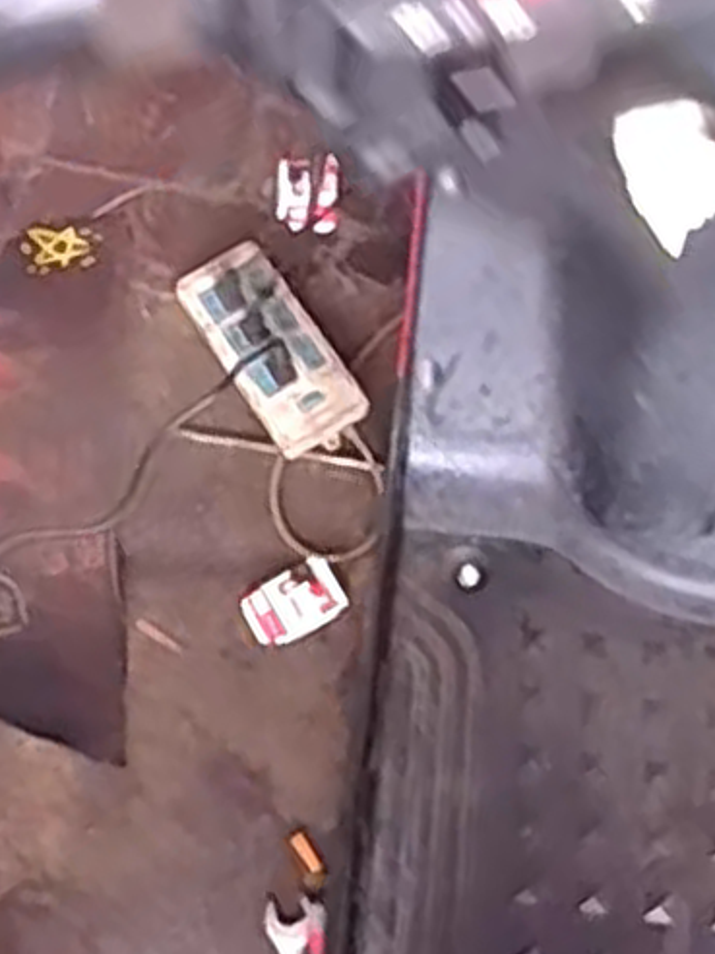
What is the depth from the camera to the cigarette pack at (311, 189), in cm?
125.9
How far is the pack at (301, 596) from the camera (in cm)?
115.9
